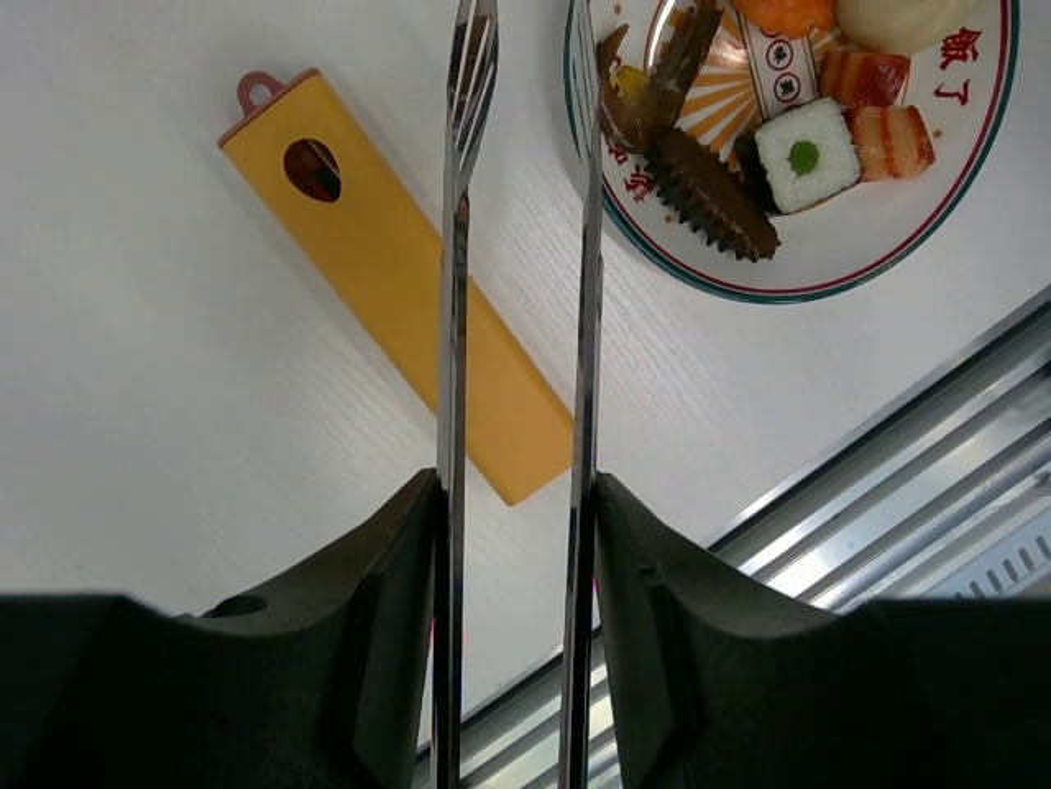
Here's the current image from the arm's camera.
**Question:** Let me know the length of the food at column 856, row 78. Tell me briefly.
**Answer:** Approximately 33 mm.

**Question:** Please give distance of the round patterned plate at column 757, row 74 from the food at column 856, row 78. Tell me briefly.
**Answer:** They're about 41 mm apart.

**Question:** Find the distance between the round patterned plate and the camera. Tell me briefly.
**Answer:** Depth: 285 mm.

